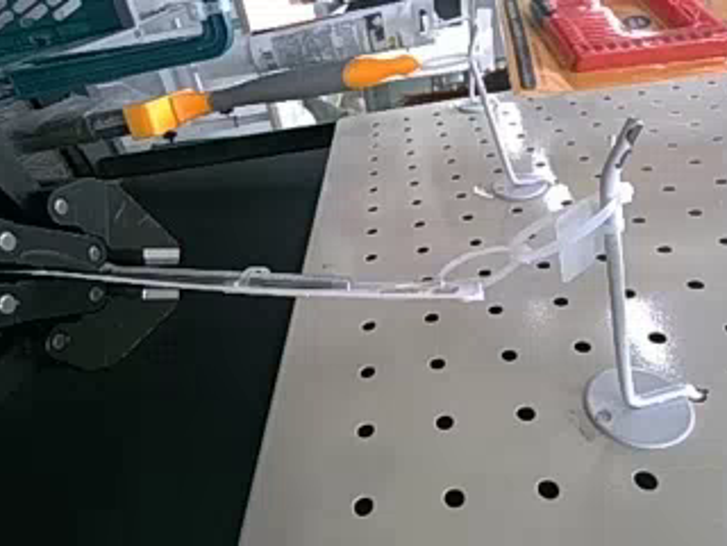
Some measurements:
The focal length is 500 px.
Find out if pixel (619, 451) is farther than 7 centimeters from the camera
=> yes
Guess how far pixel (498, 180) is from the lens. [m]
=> 0.321 meters
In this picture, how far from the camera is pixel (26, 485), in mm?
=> 199 millimeters
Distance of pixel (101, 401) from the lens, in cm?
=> 23.1 centimeters
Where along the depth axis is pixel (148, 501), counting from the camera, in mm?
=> 183 millimeters
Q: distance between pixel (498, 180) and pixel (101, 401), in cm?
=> 25.8 centimeters
